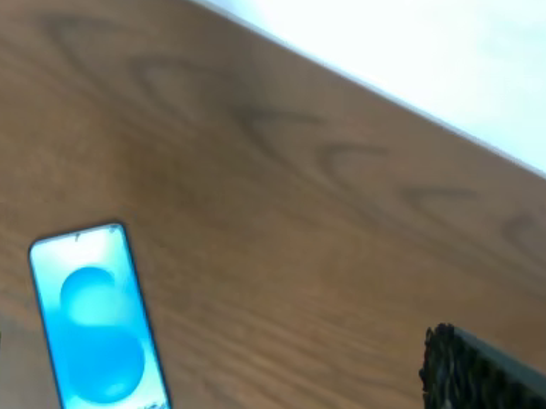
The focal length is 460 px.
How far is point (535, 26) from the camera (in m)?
0.391
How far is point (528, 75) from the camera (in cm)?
44.0
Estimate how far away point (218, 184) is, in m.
0.421
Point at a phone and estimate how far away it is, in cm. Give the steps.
Location: (109, 378)
Edges: (49, 346), (148, 324)
Apparent span = sqrt((148 - 49)^2 + (346 - 324)^2) = 101 px
True span ≈ 7.3 cm
Depth = focal length * true span / apparent span = 460 * 7.3 / 101 = 33.2 cm
